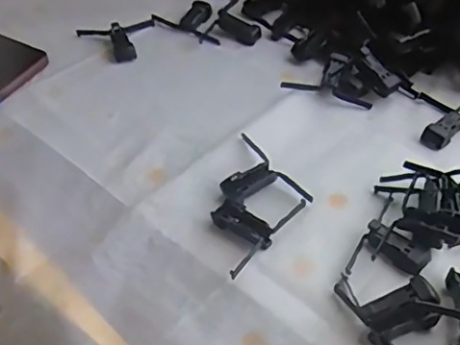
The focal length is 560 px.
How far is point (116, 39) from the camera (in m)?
0.56
